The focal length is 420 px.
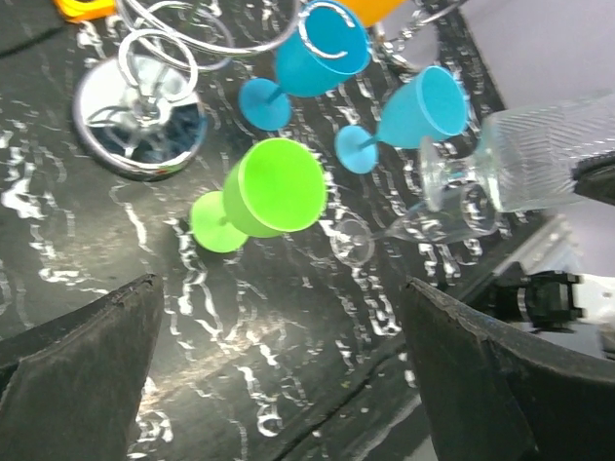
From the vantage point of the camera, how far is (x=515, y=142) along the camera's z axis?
0.861ft

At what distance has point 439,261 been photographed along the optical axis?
0.683 meters

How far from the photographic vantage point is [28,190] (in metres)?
0.402

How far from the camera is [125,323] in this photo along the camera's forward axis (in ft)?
0.365

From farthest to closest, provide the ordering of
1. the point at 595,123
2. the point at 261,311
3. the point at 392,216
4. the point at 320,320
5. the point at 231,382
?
the point at 392,216 > the point at 320,320 > the point at 261,311 > the point at 231,382 > the point at 595,123

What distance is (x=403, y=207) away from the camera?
0.666m

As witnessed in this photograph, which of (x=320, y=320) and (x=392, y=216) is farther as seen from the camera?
(x=392, y=216)

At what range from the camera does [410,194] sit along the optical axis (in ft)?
2.225

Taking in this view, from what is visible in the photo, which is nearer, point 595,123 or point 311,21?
point 595,123

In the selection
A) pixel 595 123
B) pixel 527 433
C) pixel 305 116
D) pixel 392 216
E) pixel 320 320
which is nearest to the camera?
pixel 527 433

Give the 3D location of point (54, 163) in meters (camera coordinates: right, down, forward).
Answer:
(-0.261, -0.069, 0.419)

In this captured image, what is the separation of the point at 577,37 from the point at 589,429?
869 millimetres

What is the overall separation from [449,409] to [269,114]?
1.664ft

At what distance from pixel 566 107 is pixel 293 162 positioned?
0.214 metres

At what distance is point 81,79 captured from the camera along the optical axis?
448 millimetres

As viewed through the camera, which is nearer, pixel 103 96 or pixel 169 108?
pixel 103 96

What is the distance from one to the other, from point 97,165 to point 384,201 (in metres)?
0.398

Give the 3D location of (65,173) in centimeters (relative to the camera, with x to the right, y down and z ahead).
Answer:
(-25.1, -5.9, 42.3)

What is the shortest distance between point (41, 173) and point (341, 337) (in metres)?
0.401

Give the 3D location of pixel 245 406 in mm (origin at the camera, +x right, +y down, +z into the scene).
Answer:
(-71, 202, 476)

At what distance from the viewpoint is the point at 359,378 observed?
0.564 metres

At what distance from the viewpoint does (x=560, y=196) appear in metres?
0.253

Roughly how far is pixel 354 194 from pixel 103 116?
1.130ft
